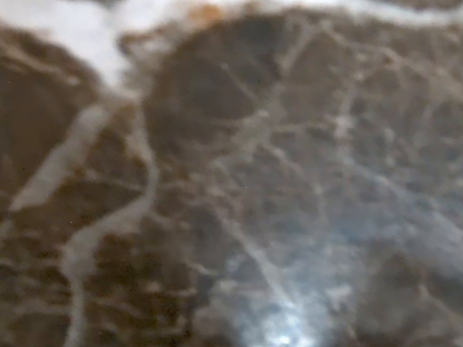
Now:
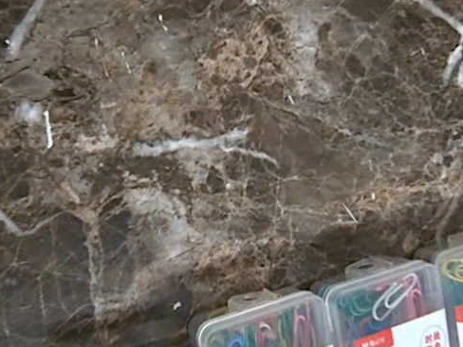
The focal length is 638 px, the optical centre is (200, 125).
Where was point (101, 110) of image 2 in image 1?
out of view
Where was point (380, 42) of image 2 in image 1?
out of view
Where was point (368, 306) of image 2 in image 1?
out of view
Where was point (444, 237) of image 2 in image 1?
out of view
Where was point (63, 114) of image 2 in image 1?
out of view
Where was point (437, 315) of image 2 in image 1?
out of view
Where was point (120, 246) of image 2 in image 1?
out of view
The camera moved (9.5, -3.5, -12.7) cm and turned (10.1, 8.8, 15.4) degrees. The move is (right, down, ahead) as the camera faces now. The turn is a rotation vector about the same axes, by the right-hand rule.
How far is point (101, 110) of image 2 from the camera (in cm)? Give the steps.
In image 1: out of view, so can't triangulate
Depth ≈ 23.6 cm
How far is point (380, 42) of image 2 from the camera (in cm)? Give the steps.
In image 1: out of view, so can't triangulate
Depth ≈ 27.8 cm
